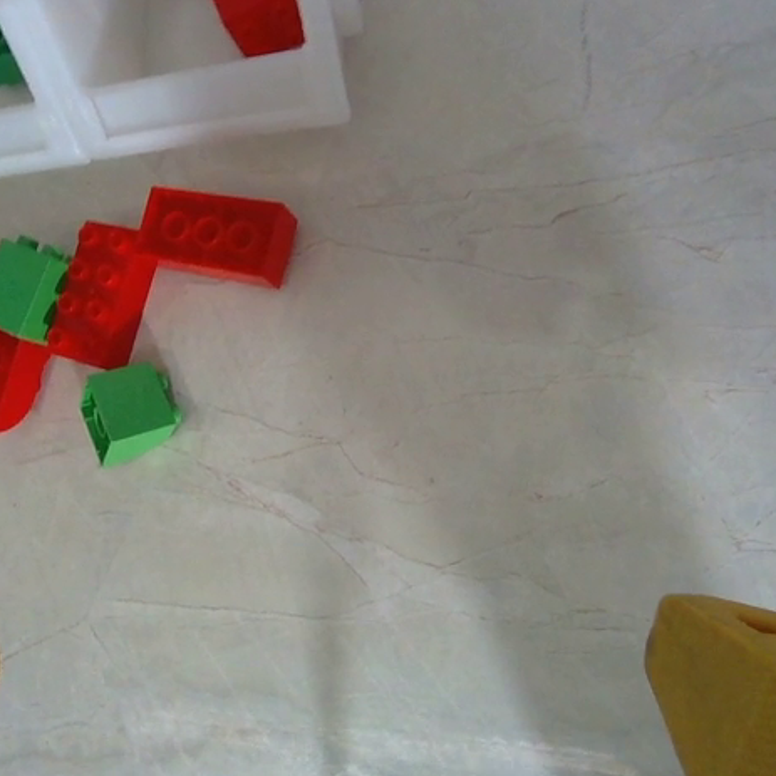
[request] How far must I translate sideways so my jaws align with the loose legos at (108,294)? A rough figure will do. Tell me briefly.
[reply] Roughly 9 centimetres left for the loose legos at (108,294).
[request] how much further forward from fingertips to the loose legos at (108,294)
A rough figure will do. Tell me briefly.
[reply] Around 21 centimetres to go.
